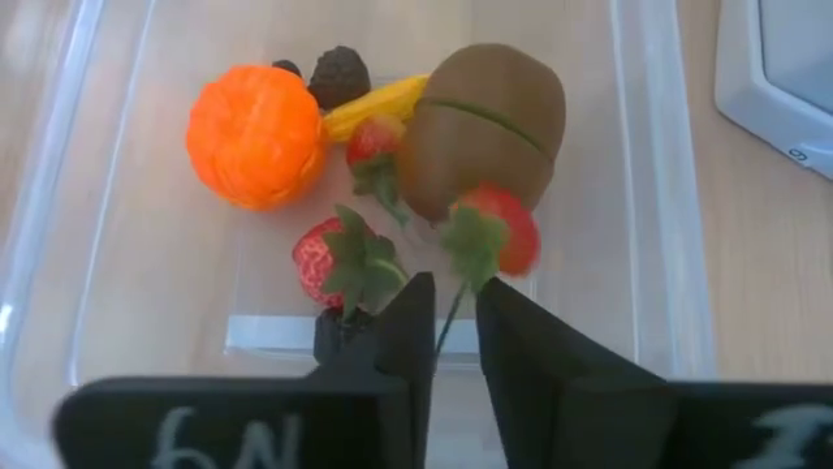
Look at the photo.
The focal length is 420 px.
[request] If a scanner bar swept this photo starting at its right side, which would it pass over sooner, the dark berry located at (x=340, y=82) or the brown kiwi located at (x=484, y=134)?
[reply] The brown kiwi.
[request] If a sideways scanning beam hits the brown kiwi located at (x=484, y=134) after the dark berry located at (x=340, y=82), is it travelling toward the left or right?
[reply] Right.
